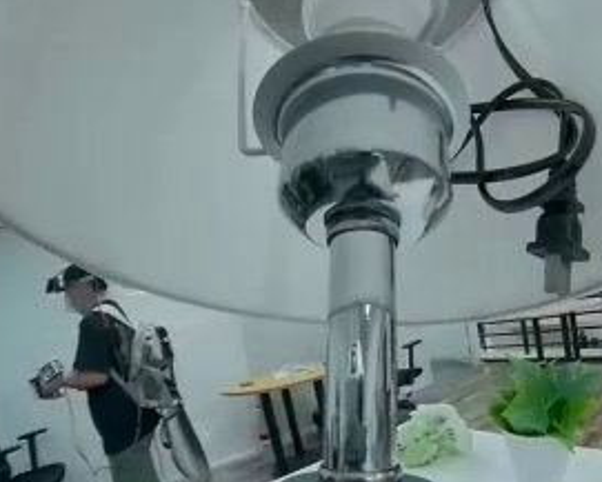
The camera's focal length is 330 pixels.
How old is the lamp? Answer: I can't tell the lamp's age from the photo.
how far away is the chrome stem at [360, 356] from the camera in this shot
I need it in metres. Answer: 0.08m
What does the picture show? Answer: A close view from under a white lampshade shows a shiny metal lamp with a coiled black cord, with a potted green plant, a wooden table and a person wearing a backpack behind it.
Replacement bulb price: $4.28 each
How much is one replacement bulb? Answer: One replacement bulb costs $4.28.
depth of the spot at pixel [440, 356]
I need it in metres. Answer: 3.74m
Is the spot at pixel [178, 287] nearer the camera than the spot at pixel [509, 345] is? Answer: yes
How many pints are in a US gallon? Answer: 8 pints
